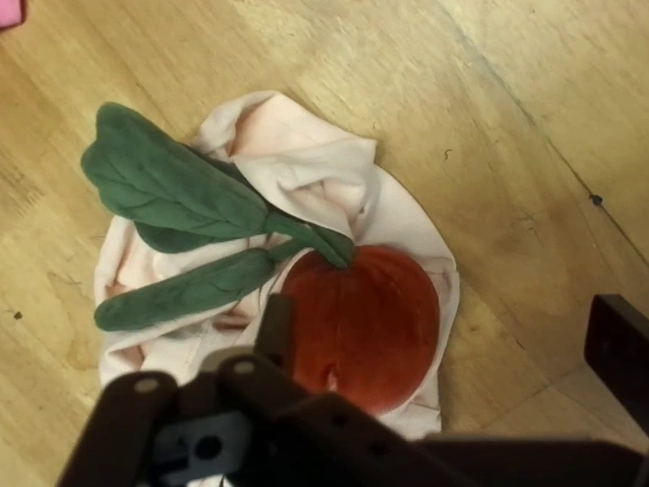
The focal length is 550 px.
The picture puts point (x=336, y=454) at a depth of 8.4 centimeters.
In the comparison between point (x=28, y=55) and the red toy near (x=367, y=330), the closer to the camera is the red toy near (x=367, y=330).
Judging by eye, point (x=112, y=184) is 22.9 centimeters from the camera.
